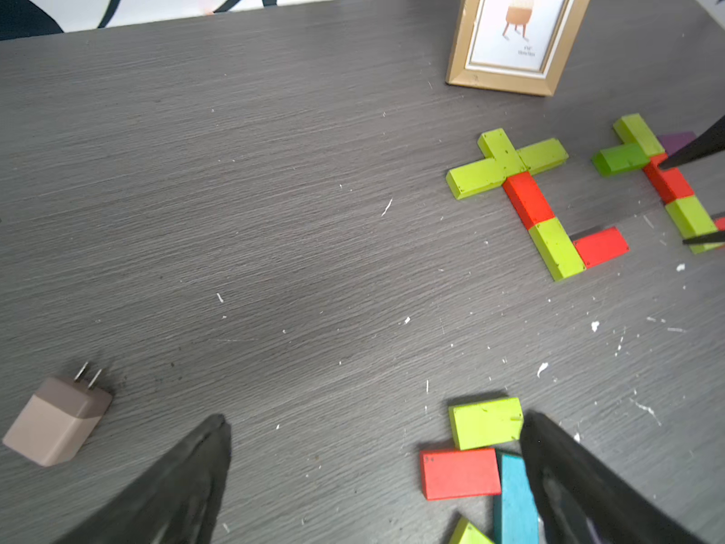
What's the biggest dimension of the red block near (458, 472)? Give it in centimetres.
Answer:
6.0 centimeters
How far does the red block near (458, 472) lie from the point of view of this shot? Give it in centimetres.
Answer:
23.9 centimeters
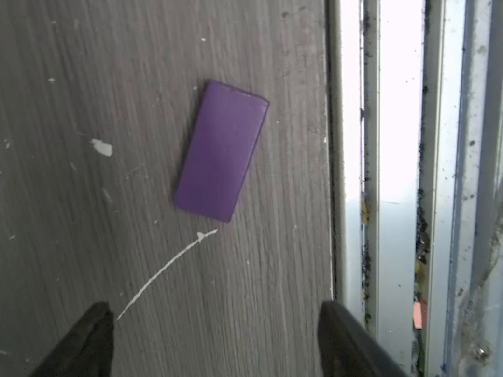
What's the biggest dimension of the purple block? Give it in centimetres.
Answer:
6.0 centimeters
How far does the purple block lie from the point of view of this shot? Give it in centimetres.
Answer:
14.8 centimeters
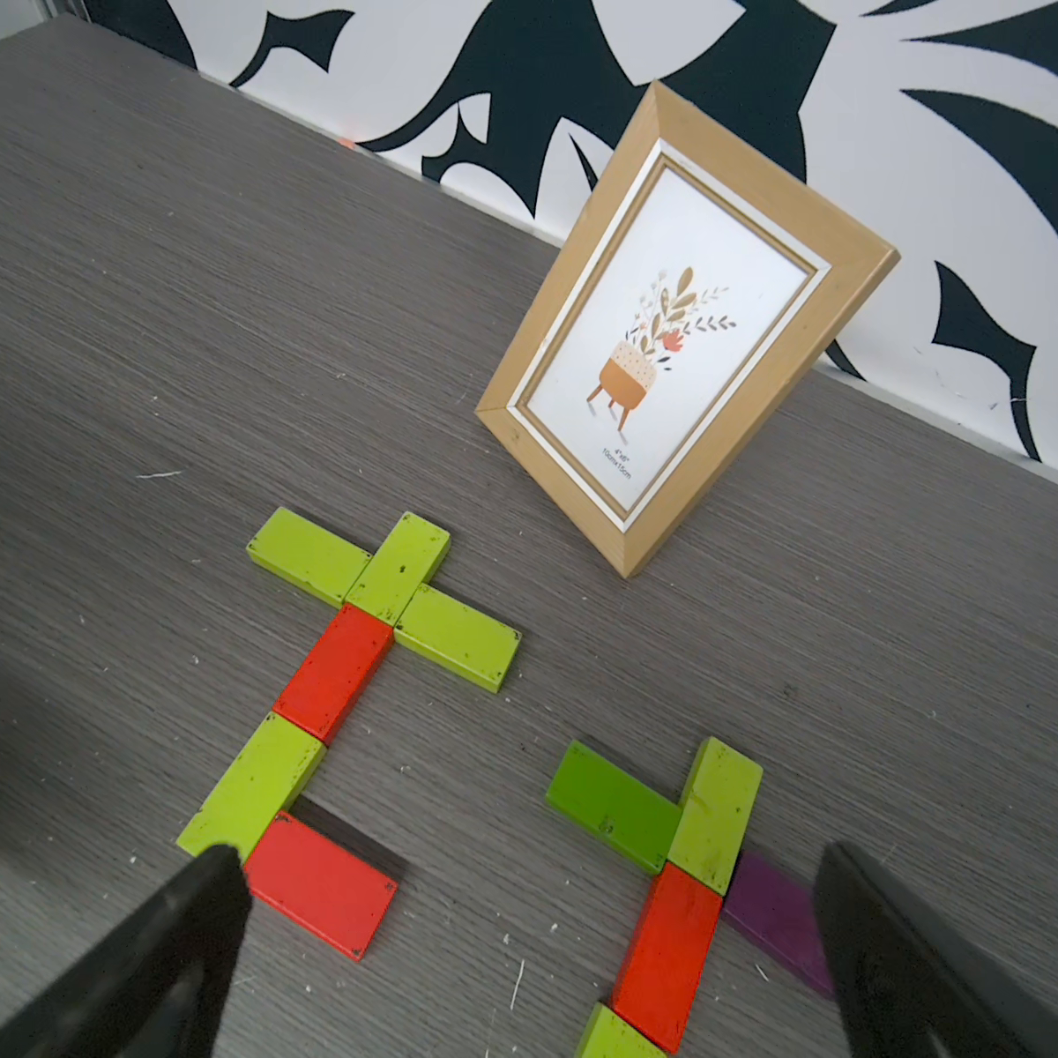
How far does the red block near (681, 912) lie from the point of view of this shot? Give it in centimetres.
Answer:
25.3 centimeters
